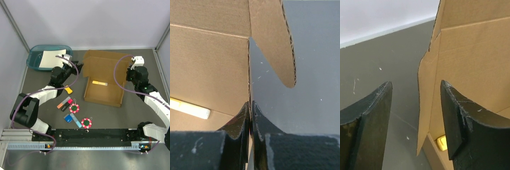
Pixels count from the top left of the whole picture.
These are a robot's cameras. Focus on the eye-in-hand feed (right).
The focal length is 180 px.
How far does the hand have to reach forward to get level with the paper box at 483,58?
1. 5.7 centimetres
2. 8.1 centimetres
2.

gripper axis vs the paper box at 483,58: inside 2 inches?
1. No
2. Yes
1.

